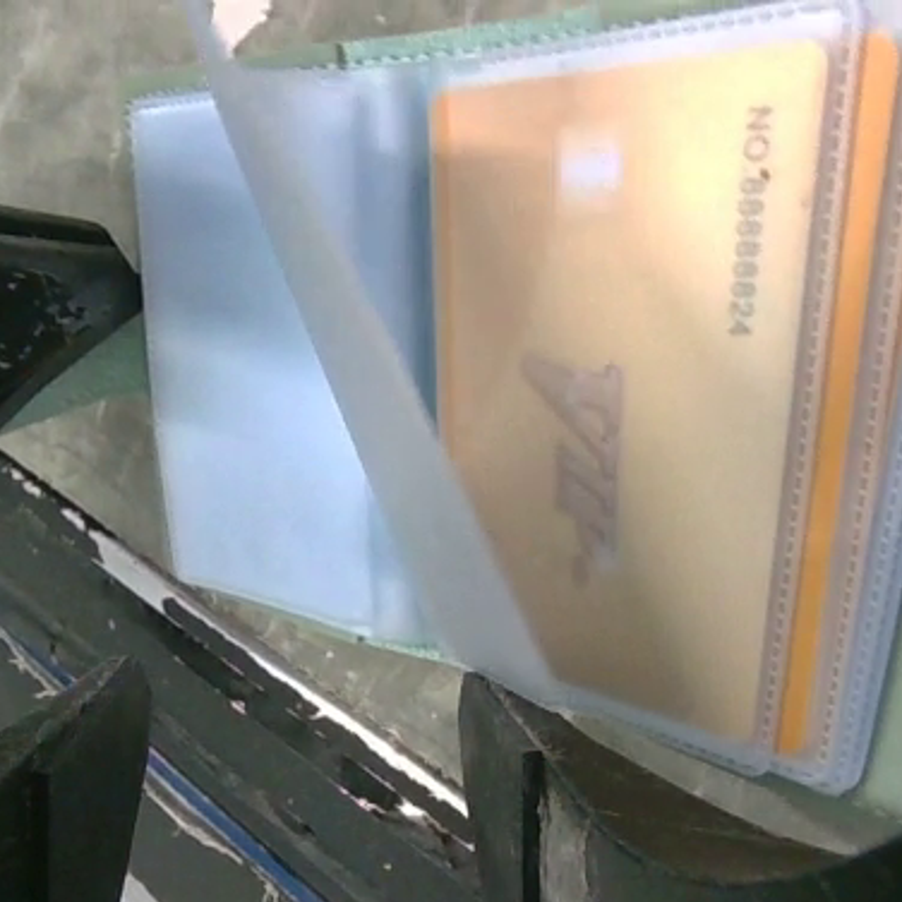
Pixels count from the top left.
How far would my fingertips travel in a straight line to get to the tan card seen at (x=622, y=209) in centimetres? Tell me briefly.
Close to 7.9 cm.
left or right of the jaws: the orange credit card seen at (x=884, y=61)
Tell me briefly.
Easy: right.
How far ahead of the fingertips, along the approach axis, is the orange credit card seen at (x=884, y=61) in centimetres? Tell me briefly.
Around 1.8 cm to go.
